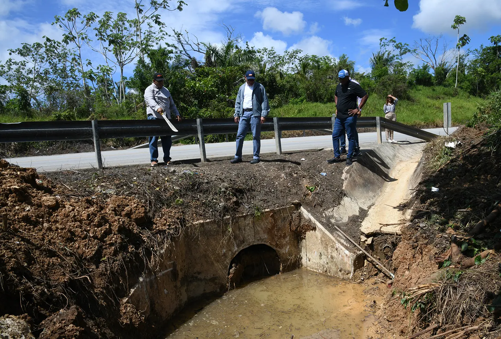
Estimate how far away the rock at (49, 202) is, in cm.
466.4
